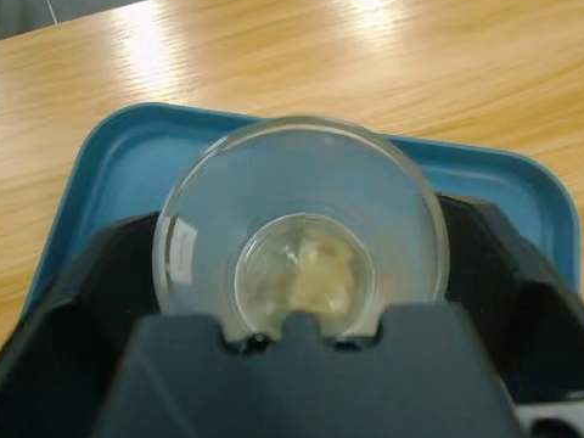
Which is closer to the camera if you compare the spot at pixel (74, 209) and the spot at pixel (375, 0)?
spot at pixel (74, 209)

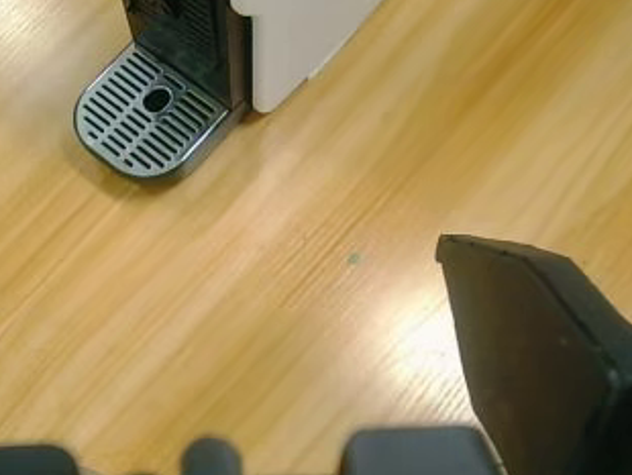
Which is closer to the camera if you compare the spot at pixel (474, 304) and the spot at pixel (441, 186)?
spot at pixel (474, 304)

